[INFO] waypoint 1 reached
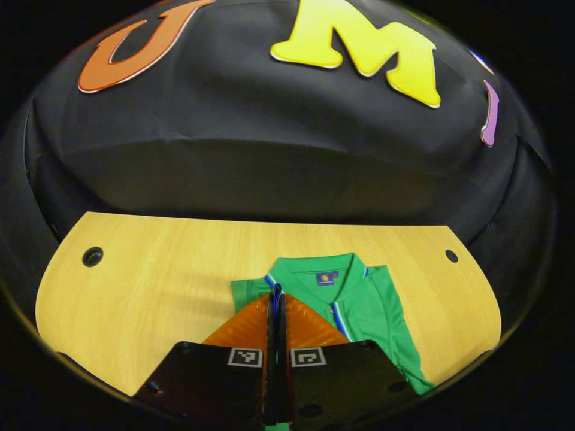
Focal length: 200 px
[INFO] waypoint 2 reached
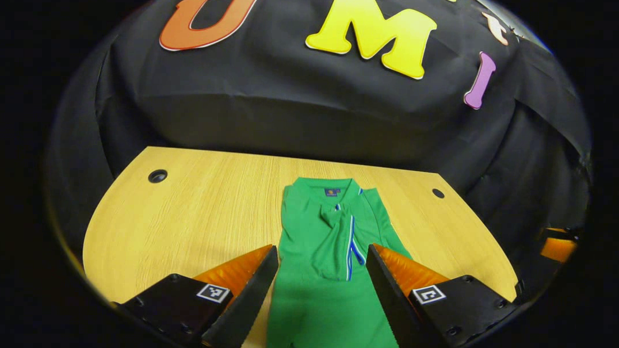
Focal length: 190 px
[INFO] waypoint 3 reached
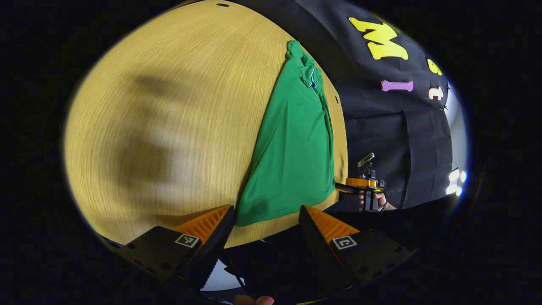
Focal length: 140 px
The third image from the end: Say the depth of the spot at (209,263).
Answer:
10.7 in.
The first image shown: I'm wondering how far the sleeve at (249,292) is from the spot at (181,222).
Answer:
8.1 in.
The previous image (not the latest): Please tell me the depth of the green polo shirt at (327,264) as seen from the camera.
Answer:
9.7 in.
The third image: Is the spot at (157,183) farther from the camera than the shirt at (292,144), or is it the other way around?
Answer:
The shirt at (292,144).
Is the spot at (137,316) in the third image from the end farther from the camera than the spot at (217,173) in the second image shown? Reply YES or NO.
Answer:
NO.
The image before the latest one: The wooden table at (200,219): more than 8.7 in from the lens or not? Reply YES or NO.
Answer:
YES.
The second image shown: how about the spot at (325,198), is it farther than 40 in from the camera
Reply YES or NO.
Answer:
NO.
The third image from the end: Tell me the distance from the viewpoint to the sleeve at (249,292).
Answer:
9.4 in.
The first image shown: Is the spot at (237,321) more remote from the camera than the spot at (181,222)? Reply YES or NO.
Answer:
NO.
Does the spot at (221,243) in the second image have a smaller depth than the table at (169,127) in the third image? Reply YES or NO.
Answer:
NO.
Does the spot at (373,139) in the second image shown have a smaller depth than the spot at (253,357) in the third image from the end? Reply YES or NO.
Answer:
NO.
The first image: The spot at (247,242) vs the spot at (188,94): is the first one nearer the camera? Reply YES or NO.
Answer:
NO.
